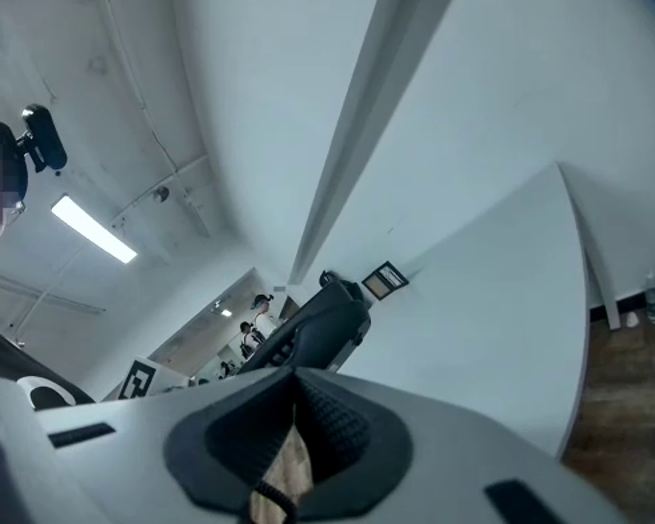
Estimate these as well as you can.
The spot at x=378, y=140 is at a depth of 830mm.
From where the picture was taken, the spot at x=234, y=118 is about 1136mm away.
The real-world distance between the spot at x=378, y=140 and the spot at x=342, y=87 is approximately 289mm.
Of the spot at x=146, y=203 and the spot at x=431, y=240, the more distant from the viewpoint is the spot at x=146, y=203.
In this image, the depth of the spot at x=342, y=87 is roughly 615mm.
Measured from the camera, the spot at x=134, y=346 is 2077mm away.
